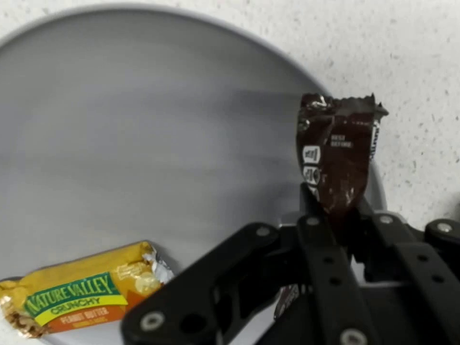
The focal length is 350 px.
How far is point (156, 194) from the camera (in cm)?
21.1
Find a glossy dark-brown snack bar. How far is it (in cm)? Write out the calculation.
Pixel: (340, 149)
Opposite edges: (297, 151), (368, 172)
Size in the image = √((368 − 297)² + (172 − 151)²) = 74 px
Actual size ≈ 2.8 cm
Distance from the camera = focal length × actual size / size in the image = 350 × 2.8 / 74 = 13.2 cm
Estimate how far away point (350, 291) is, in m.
0.084
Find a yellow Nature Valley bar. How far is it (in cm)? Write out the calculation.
Pixel: (80, 292)
Opposite edges: (71, 261), (89, 326)
Size in the image = √((89 − 71)² + (326 − 261)²) = 67 px
Actual size ≈ 4.3 cm
Distance from the camera = focal length × actual size / size in the image = 350 × 4.3 / 67 = 22.5 cm
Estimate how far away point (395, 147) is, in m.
0.196
